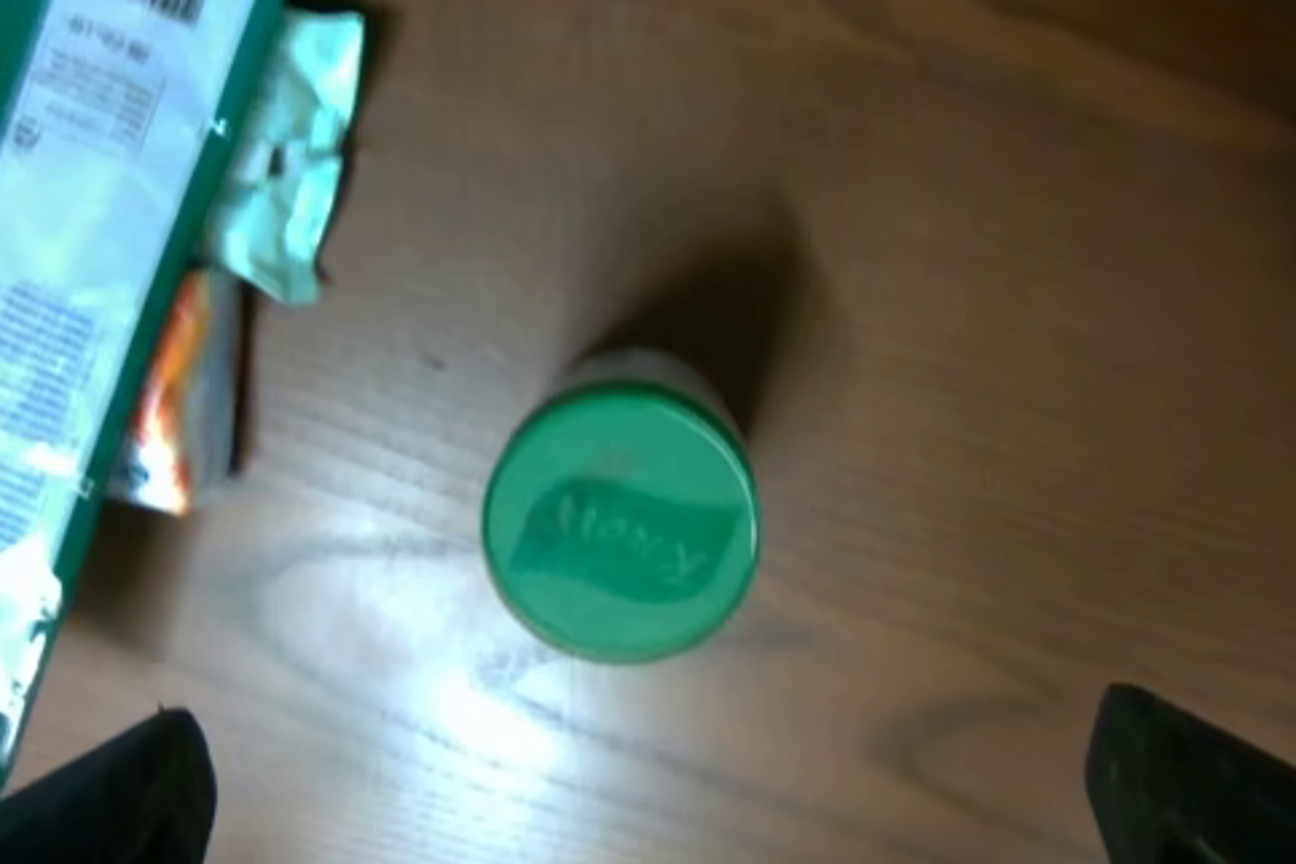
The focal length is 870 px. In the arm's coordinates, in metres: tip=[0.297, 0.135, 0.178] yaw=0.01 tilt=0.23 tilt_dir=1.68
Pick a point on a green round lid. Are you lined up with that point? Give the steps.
Green round lid: pixel (623, 489)
Where the gripper would land: (643, 522)
Error right in the picture ~ -0.005 m
Error up in the picture ~ 0.007 m
Picture right, in the arm's axes = (cos(yaw), sin(yaw)) = (cos(0.01), sin(0.01)) = (1.000, 0.010)
Picture up, in the arm's axes = (-sin(yaw), cos(yaw)) = (-0.010, 1.000)
Move = error right * picture right + error up * picture up = -0.005 * (1.000, 0.010) + 0.007 * (-0.010, 1.000) = (-0.005, 0.007) m
Target = tip + move = (0.297, 0.135) + (-0.005, 0.007) = (0.292, 0.142) m
Distance to move = sqrt((-0.005)**2 + 0.007**2) = 0.009 m
Lined up (within 0.02 m)? 0.009 < 0.02, so yes
